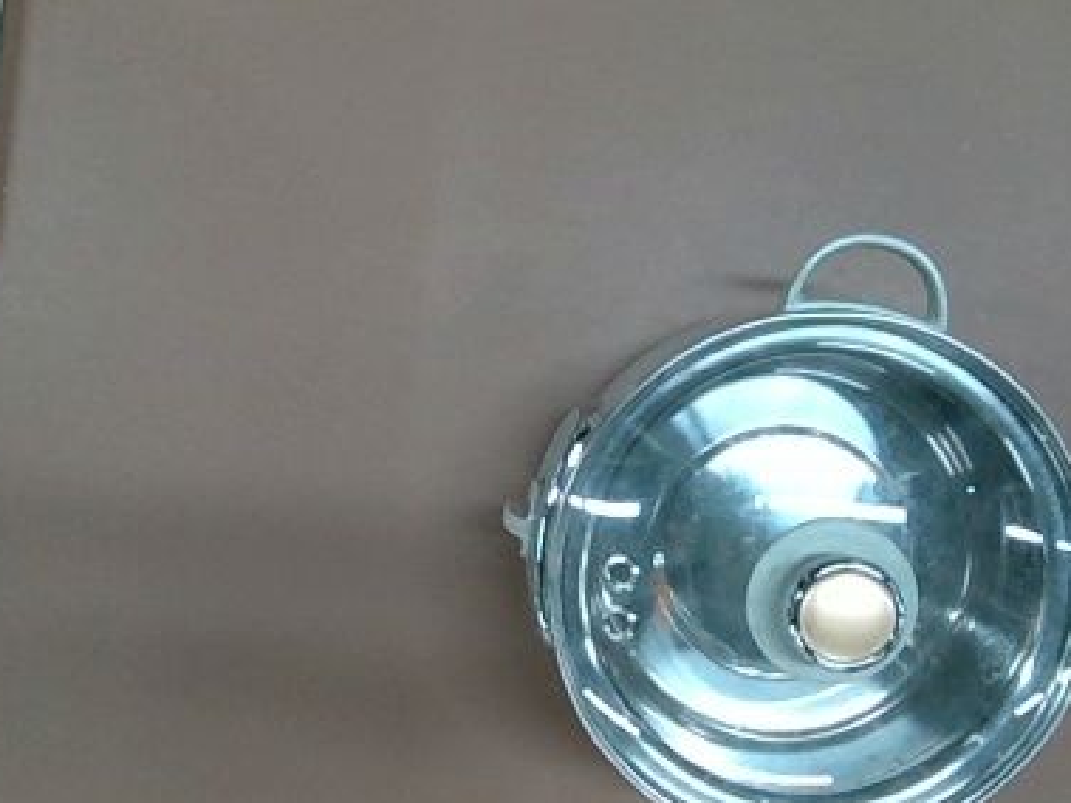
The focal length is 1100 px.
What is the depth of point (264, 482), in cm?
61.7
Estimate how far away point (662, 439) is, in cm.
55.6
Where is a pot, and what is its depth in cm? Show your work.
Position in the image: (812, 535)
Edges: (582, 722), (1051, 433)
Size in the image = sqrt((1051 - 582)^2 + (722 - 433)^2) = 551 px
True size: about 24.2 cm
Depth = focal length * true size / size in the image = 1100 * 24.2 / 551 = 48.3 cm
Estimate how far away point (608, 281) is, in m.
0.599
